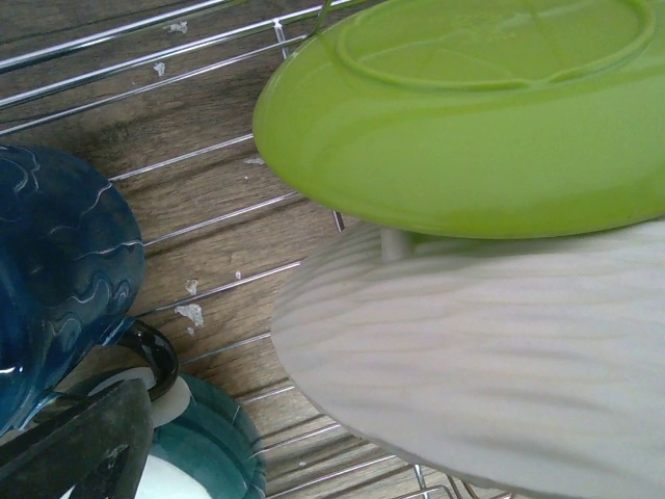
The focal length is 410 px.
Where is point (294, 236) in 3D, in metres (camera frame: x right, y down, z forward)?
(-0.022, -0.009, 0.216)

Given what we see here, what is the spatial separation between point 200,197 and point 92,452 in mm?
148

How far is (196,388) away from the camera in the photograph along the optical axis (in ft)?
0.652

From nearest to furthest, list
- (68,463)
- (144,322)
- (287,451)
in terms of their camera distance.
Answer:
(68,463) → (144,322) → (287,451)

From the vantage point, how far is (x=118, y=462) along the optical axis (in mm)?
82

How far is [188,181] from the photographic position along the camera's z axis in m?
0.202

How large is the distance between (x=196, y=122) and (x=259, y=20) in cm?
5.6

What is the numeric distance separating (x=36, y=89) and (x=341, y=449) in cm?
24.9

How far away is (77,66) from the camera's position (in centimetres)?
18.4

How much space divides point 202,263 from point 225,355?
0.175ft

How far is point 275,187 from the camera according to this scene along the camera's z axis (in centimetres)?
20.9

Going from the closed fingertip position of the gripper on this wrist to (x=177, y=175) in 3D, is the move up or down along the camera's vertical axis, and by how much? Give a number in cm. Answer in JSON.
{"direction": "up", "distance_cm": 7.3}

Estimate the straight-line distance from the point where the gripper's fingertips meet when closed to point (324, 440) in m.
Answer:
0.171

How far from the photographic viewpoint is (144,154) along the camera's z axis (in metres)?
0.196

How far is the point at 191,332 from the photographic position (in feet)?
0.720

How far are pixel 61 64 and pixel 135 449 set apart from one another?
7.06 inches

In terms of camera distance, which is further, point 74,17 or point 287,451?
point 287,451

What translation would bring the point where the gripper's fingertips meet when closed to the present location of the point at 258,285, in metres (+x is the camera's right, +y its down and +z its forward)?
(-0.043, -0.017, 0.124)

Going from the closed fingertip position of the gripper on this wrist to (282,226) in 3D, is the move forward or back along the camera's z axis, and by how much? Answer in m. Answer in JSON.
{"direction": "forward", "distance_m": 0.119}

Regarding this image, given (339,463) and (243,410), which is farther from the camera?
(339,463)

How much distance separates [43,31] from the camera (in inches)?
7.05

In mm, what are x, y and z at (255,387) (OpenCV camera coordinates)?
(-47, 77, 232)

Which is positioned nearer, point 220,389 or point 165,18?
point 165,18

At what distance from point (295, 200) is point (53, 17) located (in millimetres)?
134

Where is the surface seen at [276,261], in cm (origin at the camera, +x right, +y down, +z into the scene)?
(-3.2, 0.4, 21.7)

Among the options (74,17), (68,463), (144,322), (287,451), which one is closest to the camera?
(68,463)

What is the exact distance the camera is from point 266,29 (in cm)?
19.1
